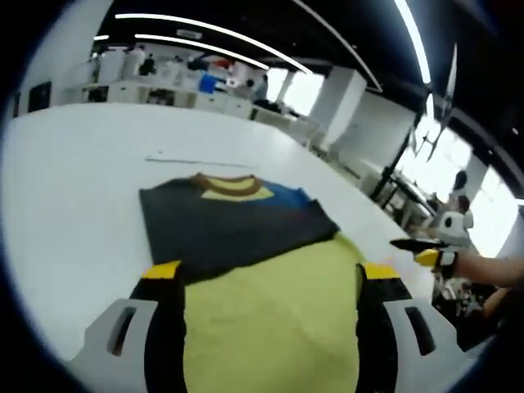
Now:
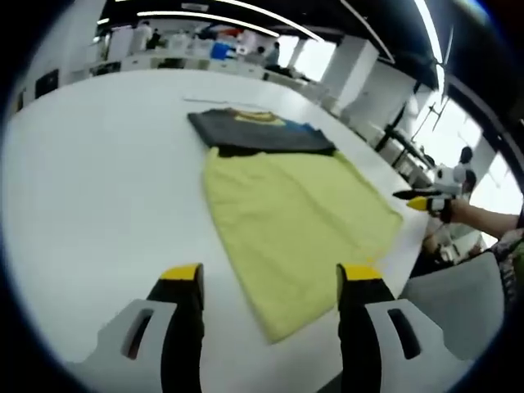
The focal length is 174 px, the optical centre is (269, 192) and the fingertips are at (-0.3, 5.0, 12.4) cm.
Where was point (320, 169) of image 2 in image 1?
[317, 265]
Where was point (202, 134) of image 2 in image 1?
[150, 239]
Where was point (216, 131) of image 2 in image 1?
[170, 230]
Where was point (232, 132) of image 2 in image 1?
[195, 230]
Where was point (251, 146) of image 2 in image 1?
[221, 263]
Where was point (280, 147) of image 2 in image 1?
[263, 251]
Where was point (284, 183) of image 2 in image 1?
[267, 316]
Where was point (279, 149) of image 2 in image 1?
[262, 255]
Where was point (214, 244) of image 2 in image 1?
out of view
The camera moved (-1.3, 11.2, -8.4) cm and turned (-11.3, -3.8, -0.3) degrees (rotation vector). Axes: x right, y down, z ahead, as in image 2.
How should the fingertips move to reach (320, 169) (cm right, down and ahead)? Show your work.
Same point in image 1: (317, 265)
Lens distortion: too large to triangulate
Depth by eye ~ 32.0 cm
Right of the camera ~ 9.8 cm
Down from the camera ~ -4.4 cm
From the fingertips = (right, down, depth) - fingertips = (9.8, -4.4, 32.0) - (-0.3, 5.0, 12.4) = (10.1, -9.4, 19.6) cm
Would closing now pinch that exact spot? no
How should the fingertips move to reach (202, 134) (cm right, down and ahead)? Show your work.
Same point in image 1: (150, 239)
Lens distortion: too large to triangulate
Depth by eye ~ 25.7 cm
Right of the camera ~ -10.8 cm
Down from the camera ~ -9.3 cm
From the fingertips = (right, down, depth) - fingertips = (-10.8, -9.3, 25.7) - (-0.3, 5.0, 12.4) = (-10.5, -14.3, 13.3) cm
Would closing now pinch that exact spot? no
